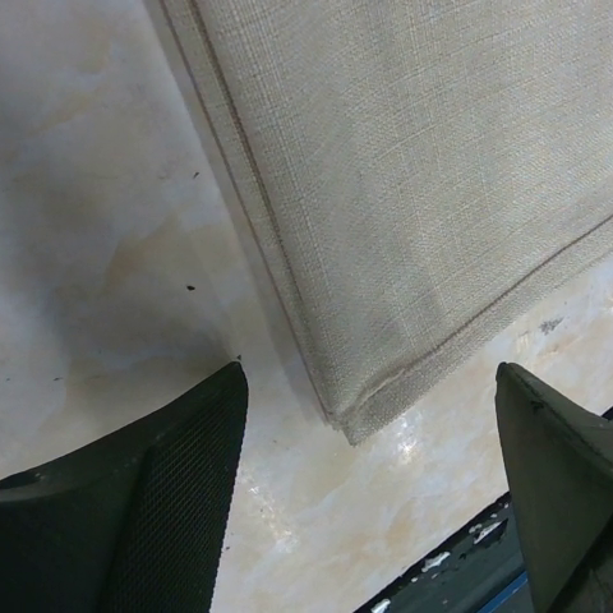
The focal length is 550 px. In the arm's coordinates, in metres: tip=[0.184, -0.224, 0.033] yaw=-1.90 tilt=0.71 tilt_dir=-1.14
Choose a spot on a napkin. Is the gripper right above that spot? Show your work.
Napkin: pixel (484, 153)
Spot straight below the gripper: (341, 353)
Offset right in the picture ~ 0.053 m
Offset up in the picture ~ 0.053 m
Picture right, in the arm's axes = (cos(yaw), sin(yaw)) = (cos(-1.90), sin(-1.90)) = (-0.323, -0.946)
Picture up, in the arm's axes = (-sin(yaw), cos(yaw)) = (0.946, -0.323)
Move = offset right * picture right + offset up * picture up = 0.053 * (-0.323, -0.946) + 0.053 * (0.946, -0.323) = (0.033, -0.067) m
Target = tip + move = (0.184, -0.224) + (0.033, -0.067) = (0.217, -0.291) m
Distance to move = sqrt(0.033**2 + (-0.067)**2) = 0.075 m
Lined up (within 0.02 m)? 0.075 >= 0.02, so no
